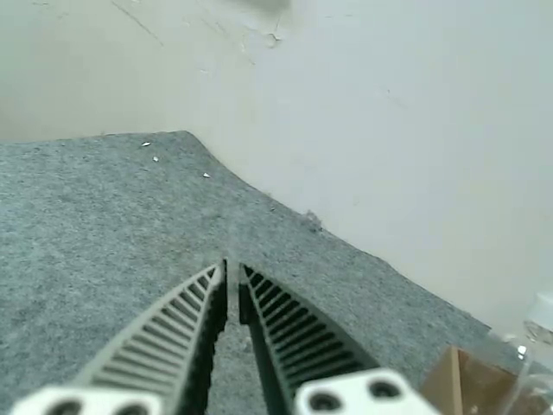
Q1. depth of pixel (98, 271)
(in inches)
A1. 10.5 inches

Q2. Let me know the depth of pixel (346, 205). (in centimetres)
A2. 51.0 centimetres

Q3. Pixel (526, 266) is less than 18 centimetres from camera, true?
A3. no

